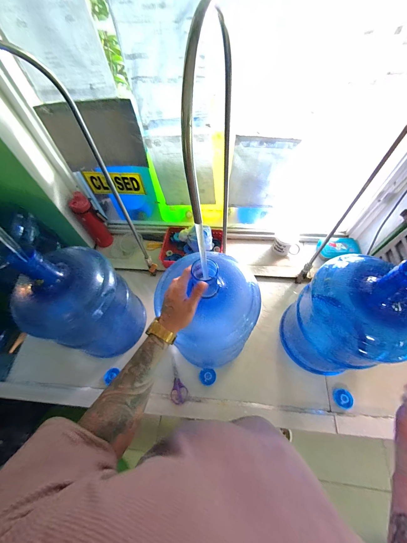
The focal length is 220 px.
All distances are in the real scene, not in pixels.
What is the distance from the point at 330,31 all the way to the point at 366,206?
0.572 m

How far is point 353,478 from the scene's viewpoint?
1.050m

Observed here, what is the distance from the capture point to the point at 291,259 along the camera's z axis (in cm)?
98.7

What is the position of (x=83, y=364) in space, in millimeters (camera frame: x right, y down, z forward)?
(-442, 341, 825)

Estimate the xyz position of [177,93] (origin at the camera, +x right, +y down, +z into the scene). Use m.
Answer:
(-0.070, -0.483, 0.608)

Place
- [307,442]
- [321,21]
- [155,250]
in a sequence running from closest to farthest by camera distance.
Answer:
[321,21] → [155,250] → [307,442]

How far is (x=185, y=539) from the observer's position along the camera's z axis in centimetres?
17.5

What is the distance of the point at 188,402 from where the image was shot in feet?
2.360

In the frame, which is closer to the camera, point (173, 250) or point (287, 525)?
point (287, 525)

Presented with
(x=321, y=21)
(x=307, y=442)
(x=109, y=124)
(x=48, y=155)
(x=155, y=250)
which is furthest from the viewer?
(x=307, y=442)

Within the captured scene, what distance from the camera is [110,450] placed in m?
0.346

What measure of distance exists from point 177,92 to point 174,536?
81.6 centimetres

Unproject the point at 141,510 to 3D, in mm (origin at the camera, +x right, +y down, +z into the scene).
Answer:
(-53, 203, 190)

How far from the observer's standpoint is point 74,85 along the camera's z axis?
0.603 meters

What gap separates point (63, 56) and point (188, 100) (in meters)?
0.604

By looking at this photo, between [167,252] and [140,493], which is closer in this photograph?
[140,493]

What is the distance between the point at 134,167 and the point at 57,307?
0.565 meters

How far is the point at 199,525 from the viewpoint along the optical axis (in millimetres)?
188

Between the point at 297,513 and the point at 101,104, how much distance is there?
939mm

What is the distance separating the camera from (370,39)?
0.504 metres

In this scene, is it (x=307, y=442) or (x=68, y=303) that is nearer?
(x=68, y=303)

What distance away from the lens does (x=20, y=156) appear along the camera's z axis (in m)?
0.715

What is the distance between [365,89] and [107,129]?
2.423 feet
